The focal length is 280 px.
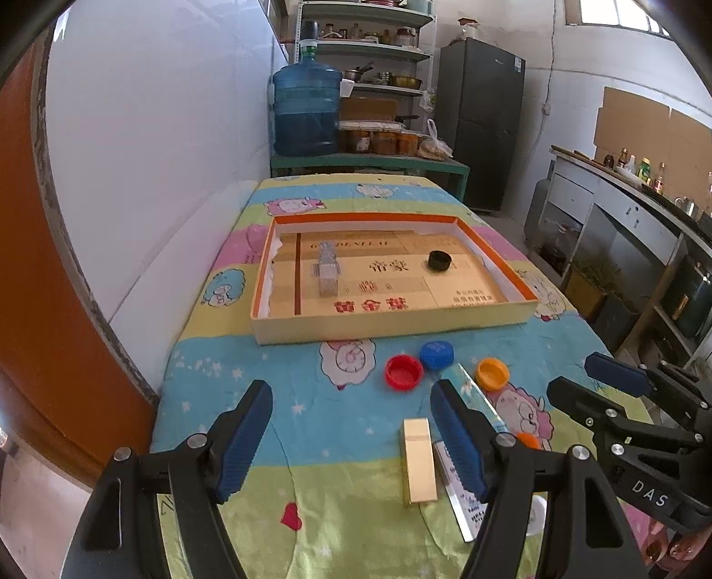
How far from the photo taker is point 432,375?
222 mm

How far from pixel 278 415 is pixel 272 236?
256 mm

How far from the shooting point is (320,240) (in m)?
0.404

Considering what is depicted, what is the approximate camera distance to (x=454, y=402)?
9.4 cm

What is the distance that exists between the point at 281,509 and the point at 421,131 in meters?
2.297

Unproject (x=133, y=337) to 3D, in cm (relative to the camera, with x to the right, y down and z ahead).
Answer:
(-17.9, 3.5, 17.0)

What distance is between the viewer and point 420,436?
163 millimetres

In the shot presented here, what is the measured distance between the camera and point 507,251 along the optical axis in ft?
1.425

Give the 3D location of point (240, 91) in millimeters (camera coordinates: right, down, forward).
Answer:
(-243, -433, 453)

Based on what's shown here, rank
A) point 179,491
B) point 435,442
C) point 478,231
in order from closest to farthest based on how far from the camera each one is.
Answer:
point 179,491, point 435,442, point 478,231

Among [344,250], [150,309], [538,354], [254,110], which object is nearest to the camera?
[150,309]

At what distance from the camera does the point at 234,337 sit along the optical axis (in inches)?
9.54

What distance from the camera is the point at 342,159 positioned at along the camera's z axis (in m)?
0.985

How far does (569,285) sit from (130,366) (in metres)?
1.611

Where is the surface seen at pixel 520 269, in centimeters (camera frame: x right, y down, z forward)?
(25.9, -3.5, 38.6)

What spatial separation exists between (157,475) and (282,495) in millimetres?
113

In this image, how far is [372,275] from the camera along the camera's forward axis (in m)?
0.331

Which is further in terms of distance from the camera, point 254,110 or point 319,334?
point 254,110

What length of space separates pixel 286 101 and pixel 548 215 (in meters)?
1.447

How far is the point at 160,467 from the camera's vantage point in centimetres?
5.7

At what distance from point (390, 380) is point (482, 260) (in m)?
0.253

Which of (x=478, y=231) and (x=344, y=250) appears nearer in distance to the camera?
(x=344, y=250)
